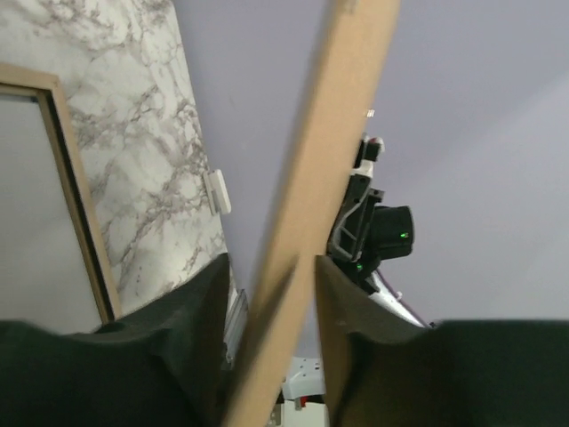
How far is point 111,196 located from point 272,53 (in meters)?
0.497

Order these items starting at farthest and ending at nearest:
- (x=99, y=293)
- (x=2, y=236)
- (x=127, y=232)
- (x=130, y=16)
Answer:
(x=130, y=16) > (x=127, y=232) > (x=99, y=293) > (x=2, y=236)

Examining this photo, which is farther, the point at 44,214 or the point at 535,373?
the point at 44,214

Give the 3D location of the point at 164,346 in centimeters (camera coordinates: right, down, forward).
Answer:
(-2.3, 2.4, 6.5)

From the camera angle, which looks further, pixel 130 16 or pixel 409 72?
pixel 409 72

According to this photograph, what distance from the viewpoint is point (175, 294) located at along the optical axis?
0.323ft

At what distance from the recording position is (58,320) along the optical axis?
0.335m

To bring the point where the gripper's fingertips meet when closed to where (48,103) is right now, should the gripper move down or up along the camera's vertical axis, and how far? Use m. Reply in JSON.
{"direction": "up", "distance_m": 0.130}

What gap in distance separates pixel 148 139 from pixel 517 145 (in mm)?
763

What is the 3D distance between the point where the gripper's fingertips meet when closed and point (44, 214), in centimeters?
28.5

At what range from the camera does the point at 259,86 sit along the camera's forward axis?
0.782m

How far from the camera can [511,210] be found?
0.815 metres

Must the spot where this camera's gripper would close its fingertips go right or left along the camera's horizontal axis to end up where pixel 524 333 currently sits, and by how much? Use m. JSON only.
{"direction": "right", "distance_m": 0.030}

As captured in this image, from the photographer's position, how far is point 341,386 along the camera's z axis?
0.213ft

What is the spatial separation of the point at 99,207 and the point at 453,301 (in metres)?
0.862

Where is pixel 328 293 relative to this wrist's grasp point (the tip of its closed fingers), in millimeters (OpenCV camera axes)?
(19, 3, -47)

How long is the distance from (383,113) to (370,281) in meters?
0.433

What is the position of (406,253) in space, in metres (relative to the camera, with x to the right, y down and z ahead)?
(0.167, 0.049, 0.489)

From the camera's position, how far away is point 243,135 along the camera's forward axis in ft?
2.683

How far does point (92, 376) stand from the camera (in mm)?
48

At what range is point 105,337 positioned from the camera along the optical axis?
0.063m

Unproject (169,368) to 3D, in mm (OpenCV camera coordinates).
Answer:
(-23, 30, 68)

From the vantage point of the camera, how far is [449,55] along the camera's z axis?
725mm

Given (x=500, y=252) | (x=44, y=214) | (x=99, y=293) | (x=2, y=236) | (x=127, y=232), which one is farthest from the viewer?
(x=500, y=252)

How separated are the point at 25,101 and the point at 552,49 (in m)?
0.899

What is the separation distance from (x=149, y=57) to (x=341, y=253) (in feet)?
1.548

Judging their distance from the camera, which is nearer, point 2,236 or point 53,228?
point 2,236
